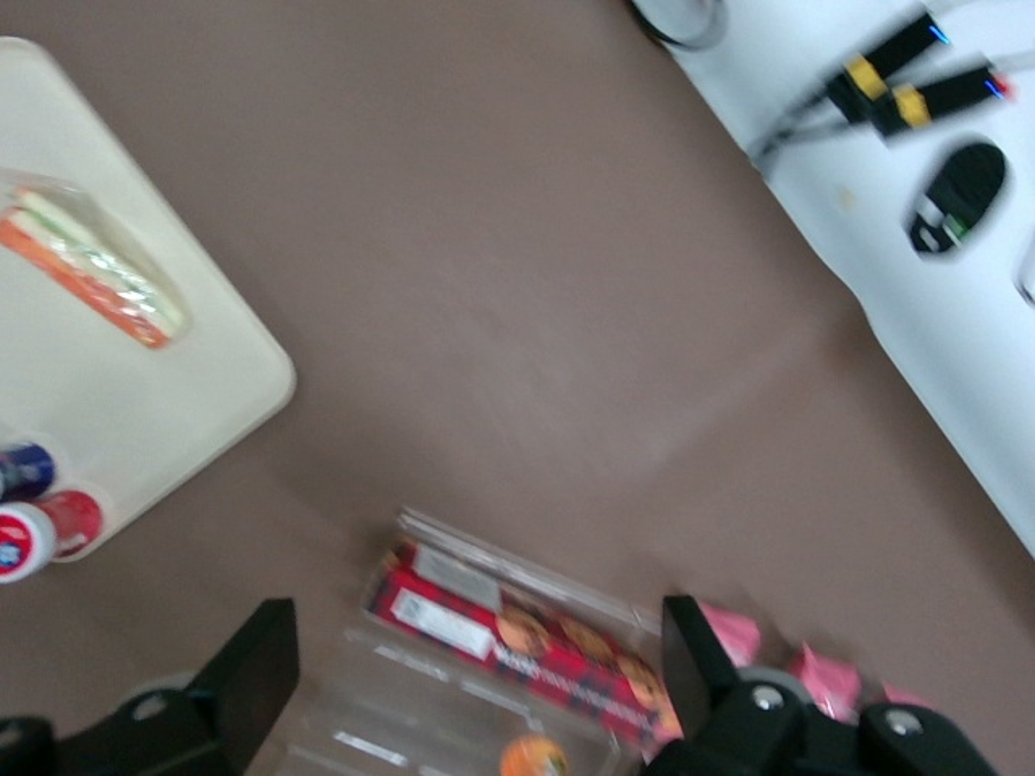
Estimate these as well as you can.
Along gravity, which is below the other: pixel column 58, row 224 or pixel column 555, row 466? pixel column 555, row 466
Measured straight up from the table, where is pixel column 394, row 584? approx. 11.2 centimetres
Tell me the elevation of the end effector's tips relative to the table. approx. 41.1 centimetres
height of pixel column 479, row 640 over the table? approx. 11.2 centimetres
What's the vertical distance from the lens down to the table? approx. 56.6 centimetres
